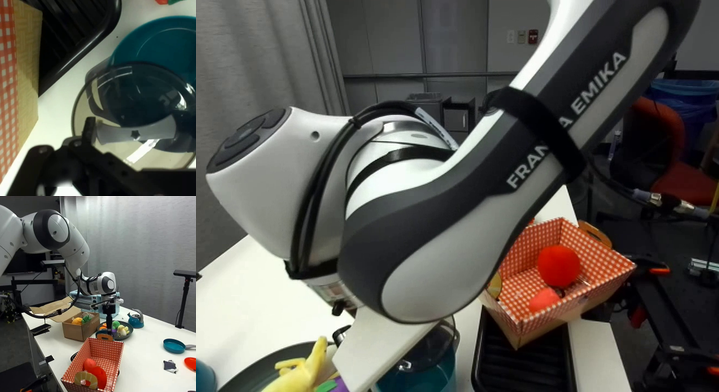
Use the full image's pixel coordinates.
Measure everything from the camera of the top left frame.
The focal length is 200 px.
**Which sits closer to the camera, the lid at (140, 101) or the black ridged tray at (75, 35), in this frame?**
the lid

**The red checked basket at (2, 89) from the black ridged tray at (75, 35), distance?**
0.122 meters

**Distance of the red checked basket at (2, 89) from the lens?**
0.175 meters

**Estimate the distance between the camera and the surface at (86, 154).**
0.106 meters

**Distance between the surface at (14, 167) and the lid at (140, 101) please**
0.322 meters

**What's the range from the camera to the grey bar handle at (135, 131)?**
0.165 meters

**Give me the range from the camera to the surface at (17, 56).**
0.191 meters

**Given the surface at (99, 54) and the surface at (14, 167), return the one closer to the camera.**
the surface at (99, 54)

